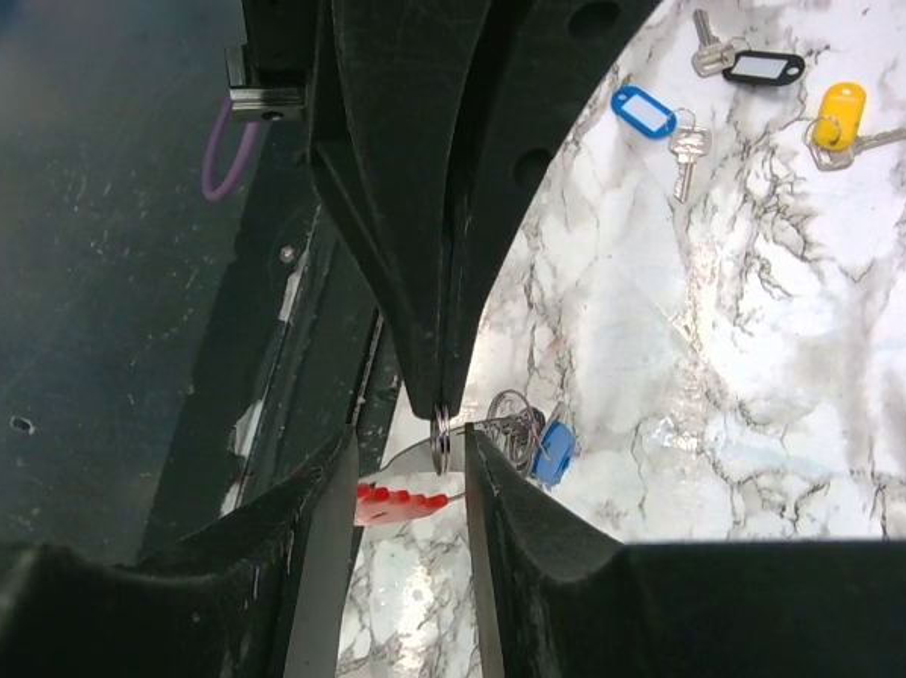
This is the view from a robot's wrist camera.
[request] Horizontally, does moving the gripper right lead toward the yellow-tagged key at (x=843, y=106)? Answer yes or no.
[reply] Yes.
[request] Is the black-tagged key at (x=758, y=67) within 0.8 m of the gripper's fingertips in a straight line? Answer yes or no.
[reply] Yes.
